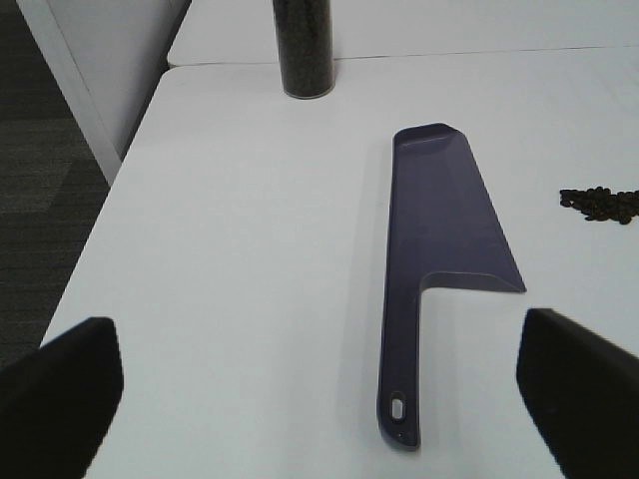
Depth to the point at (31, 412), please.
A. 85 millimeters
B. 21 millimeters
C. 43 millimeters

A.

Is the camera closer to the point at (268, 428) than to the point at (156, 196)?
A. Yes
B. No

A.

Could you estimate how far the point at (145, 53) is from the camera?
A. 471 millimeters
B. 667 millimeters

B.

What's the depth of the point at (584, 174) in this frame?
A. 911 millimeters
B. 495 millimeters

B.

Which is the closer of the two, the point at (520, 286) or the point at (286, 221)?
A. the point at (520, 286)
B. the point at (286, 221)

A.

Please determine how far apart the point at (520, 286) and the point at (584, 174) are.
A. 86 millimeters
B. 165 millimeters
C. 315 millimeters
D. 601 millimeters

B.

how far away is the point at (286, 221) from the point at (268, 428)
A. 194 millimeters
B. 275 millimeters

A.

